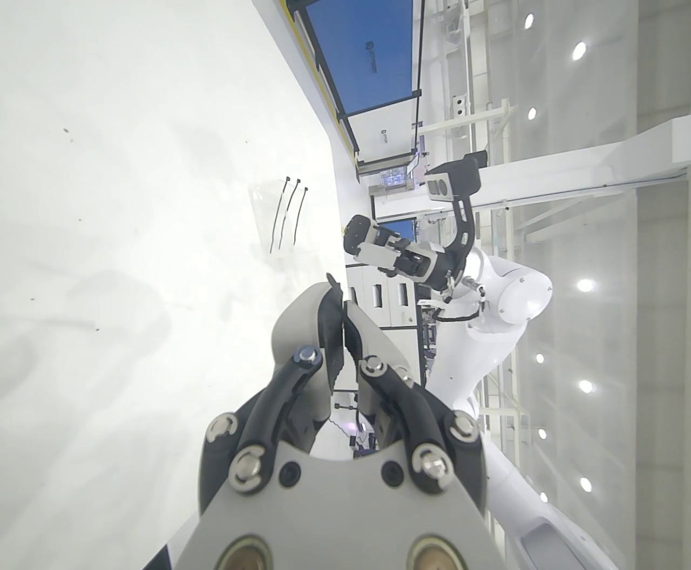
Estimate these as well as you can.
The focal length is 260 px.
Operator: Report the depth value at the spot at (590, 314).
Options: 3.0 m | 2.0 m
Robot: 3.0 m
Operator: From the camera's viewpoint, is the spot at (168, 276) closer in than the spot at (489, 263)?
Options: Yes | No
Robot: Yes
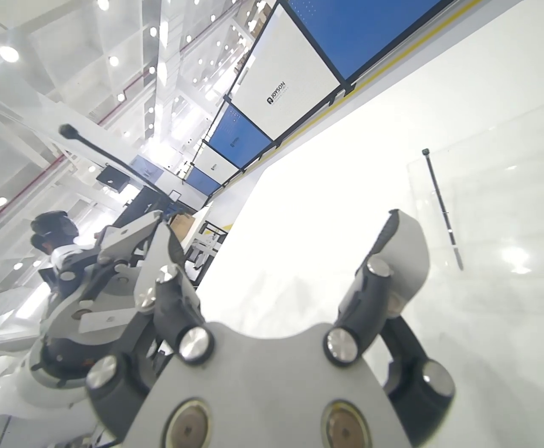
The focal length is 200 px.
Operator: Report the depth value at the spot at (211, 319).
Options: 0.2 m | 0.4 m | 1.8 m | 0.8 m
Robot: 0.4 m
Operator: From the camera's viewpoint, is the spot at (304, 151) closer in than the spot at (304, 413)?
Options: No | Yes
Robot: No
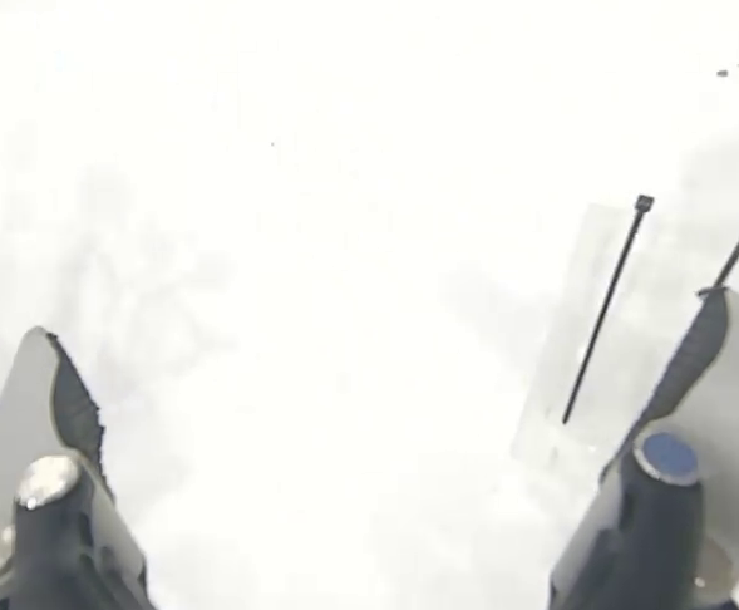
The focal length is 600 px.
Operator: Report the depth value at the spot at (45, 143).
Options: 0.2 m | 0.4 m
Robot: 0.4 m
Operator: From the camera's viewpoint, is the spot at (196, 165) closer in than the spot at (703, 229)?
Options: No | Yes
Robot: No
